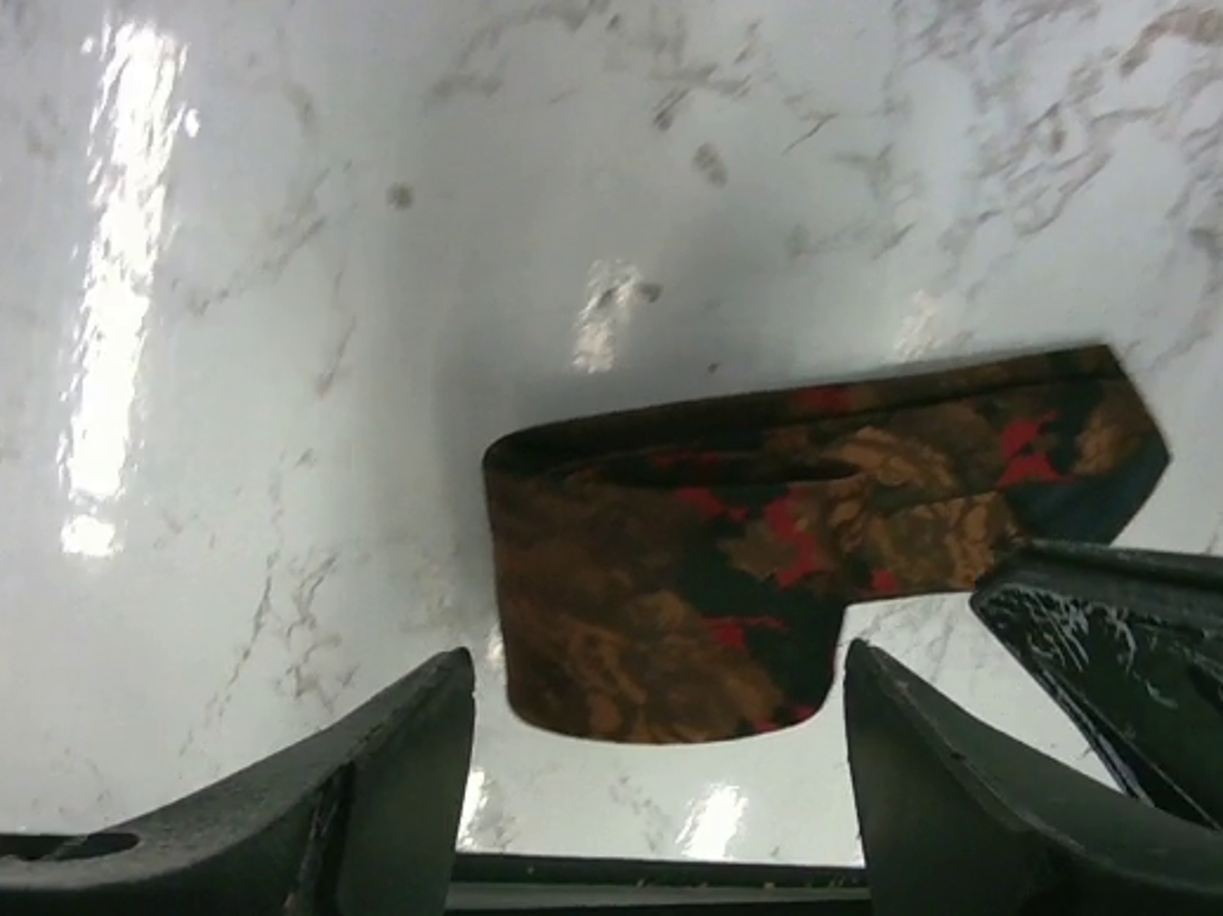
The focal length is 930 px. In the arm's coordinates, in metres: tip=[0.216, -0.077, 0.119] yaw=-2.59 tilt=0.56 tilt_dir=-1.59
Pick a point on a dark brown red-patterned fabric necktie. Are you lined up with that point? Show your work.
Dark brown red-patterned fabric necktie: at (683, 546)
Where the gripper would land: (563, 526)
Error right in the picture ≈ 0.025 m
Error up in the picture ≈ -0.005 m
Picture right, in the arm's axes = (cos(yaw), sin(yaw)) = (cos(-2.59), sin(-2.59)) = (-0.852, -0.524)
Picture up, in the arm's axes = (-sin(yaw), cos(yaw)) = (0.524, -0.852)
Move = error right · picture right + error up · picture up = 0.025 · (-0.852, -0.524) + (-0.005) · (0.524, -0.852) = (-0.024, -0.009) m
Target = tip + move = (0.216, -0.077) + (-0.024, -0.009) = (0.192, -0.086) m
Length of the move = √((-0.024)² + (-0.009)²) = 0.026 m
Lined up (within 0.02 m)? 0.026 ≥ 0.02, so no
